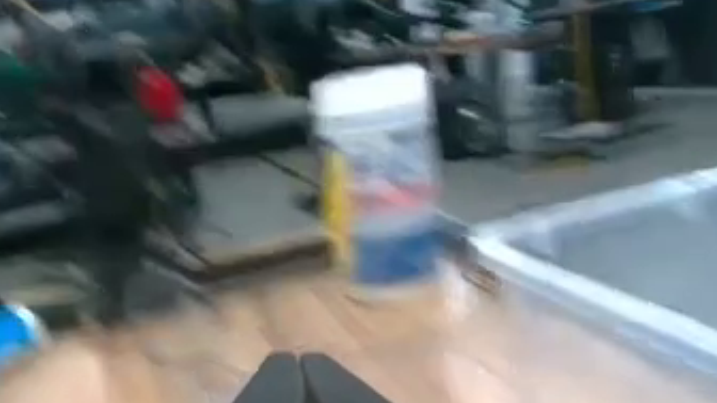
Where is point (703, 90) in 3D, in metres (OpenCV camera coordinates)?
(2.431, -0.776, 5.590)

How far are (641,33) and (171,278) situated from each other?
5.087 m

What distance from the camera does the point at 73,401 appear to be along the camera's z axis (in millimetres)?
536

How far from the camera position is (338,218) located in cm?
67.6

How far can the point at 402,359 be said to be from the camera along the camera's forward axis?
55.7 cm

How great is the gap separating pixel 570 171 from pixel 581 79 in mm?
959

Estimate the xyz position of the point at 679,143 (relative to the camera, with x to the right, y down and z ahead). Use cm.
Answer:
(184.3, -31.9, 449.6)

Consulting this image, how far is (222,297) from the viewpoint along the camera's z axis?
743mm

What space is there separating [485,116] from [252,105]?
4.089 m

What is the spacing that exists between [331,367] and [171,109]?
0.537 m

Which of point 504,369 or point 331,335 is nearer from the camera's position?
point 504,369

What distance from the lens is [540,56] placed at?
539.8 centimetres

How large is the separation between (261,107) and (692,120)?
4.461 metres

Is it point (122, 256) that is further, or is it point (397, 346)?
point (122, 256)

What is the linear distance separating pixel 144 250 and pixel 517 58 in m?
5.110

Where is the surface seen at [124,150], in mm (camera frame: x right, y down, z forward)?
(-187, -42, 535)

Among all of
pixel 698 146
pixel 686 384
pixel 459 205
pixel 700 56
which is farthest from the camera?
pixel 700 56

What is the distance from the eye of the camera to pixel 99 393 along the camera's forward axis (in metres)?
0.549

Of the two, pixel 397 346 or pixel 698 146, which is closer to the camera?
pixel 397 346

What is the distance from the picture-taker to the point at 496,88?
538.0 centimetres

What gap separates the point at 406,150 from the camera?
648 millimetres

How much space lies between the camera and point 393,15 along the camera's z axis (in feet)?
18.202

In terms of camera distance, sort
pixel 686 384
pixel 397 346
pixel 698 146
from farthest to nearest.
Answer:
pixel 698 146
pixel 397 346
pixel 686 384
